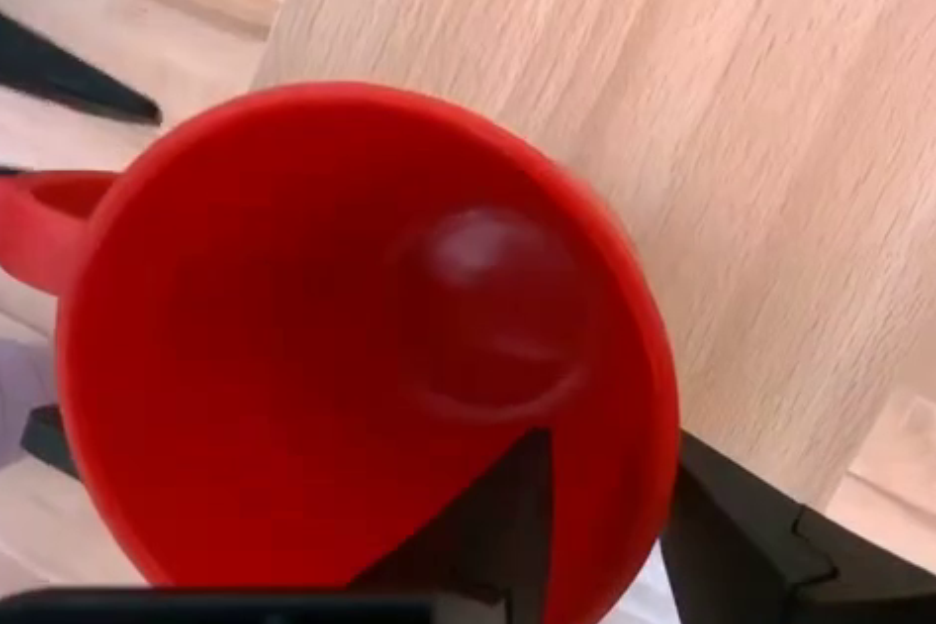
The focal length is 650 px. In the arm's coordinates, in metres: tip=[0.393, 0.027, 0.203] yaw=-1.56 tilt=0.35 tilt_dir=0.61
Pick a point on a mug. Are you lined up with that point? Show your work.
Mug: at (343, 278)
Where the gripper would land: (612, 451)
Gap right in the image ≈ -0.061 m
Gap up in the image ≈ 0.030 m
Image right, in the arm's axes = (cos(yaw), sin(yaw)) = (cos(-1.56), sin(-1.56)) = (0.011, -1.000)
Image up, in the arm's axes = (-sin(yaw), cos(yaw)) = (1.000, 0.011)
Move = gap right × image right + gap up × image up = -0.061 × (0.011, -1.000) + 0.030 × (1.000, 0.011) = (0.029, 0.061) m
Goal = tip + move = (0.393, 0.027) + (0.029, 0.061) = (0.422, 0.088) m
Distance to move = √(0.029² + 0.061²) = 0.068 m
Lined up (within 0.02 m)? 0.068 ≥ 0.02, so no
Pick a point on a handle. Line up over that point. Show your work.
Handle: at (22, 214)
Where the gripper would land: (612, 451)
Gap right in the image ≈ -0.101 m
Gap up in the image ≈ 0.040 m
Image right, in the arm's axes = (cos(yaw), sin(yaw)) = (cos(-1.56), sin(-1.56)) = (0.011, -1.000)
Image up, in the arm's axes = (-sin(yaw), cos(yaw)) = (1.000, 0.011)
Move = gap right × image right + gap up × image up = -0.101 × (0.011, -1.000) + 0.040 × (1.000, 0.011) = (0.039, 0.101) m
Goal = tip + move = (0.393, 0.027) + (0.039, 0.101) = (0.432, 0.128) m
Distance to move = √(0.039² + 0.101²) = 0.108 m
Lined up before the move (within 0.02 m)? 0.108 ≥ 0.02, so no
